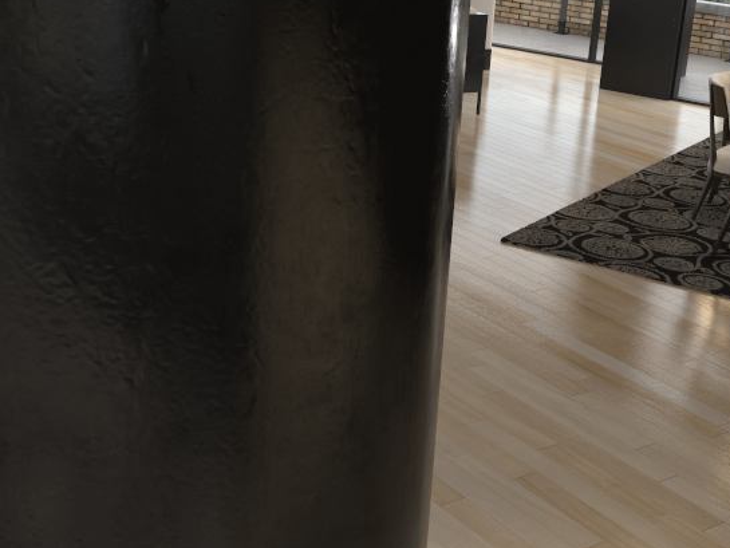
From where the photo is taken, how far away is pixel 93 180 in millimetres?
1033

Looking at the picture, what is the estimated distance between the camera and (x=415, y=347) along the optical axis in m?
1.23

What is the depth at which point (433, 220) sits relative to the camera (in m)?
1.20

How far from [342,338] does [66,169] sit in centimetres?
30

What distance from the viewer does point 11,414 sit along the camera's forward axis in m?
1.11

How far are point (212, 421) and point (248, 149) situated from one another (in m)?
0.26

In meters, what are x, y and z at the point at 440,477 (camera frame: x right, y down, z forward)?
(0.24, 0.64, 3.71)

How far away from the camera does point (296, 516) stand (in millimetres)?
1193

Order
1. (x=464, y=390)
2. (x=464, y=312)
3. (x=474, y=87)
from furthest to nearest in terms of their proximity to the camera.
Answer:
(x=474, y=87) > (x=464, y=312) > (x=464, y=390)

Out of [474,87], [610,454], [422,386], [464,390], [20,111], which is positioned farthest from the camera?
[474,87]

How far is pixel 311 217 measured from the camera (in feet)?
3.58

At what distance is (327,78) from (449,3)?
6.3 inches

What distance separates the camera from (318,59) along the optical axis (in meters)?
1.04

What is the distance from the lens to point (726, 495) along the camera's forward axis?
3.67 meters

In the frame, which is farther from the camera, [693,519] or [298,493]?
[693,519]

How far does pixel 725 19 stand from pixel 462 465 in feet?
23.1

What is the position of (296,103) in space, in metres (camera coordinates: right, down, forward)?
(-0.06, -0.15, 1.05)

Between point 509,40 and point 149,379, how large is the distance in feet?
37.8

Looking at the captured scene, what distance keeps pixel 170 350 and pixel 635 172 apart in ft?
22.4

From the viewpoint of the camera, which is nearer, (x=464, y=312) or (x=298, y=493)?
(x=298, y=493)

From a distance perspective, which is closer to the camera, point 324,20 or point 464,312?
point 324,20

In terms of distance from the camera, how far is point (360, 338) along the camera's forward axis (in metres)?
1.16

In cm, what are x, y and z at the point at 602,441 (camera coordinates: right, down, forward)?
(81, 57, 399)
